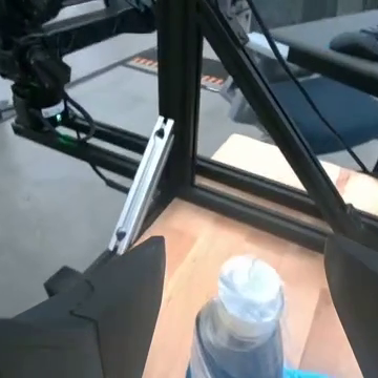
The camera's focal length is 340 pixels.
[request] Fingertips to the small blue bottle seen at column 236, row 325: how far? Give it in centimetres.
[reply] approx. 5.7 cm
